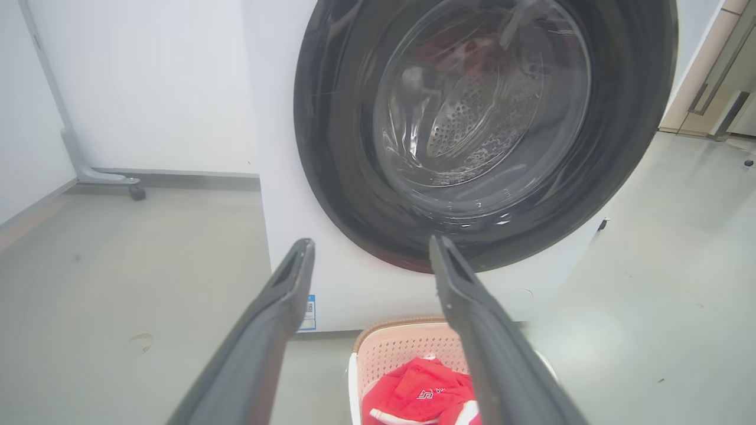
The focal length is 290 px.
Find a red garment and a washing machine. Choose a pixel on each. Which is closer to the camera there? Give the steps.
Red garment: at (423, 394), depth ~ 49.4 cm
Washing machine: at (458, 114), depth ~ 42.3 cm
Depths: 42.3 < 49.4
Answer: washing machine
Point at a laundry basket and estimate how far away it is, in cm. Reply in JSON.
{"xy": [394, 341], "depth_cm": 53.5}
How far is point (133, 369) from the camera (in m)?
0.544
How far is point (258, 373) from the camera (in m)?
0.066
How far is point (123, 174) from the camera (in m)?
1.068
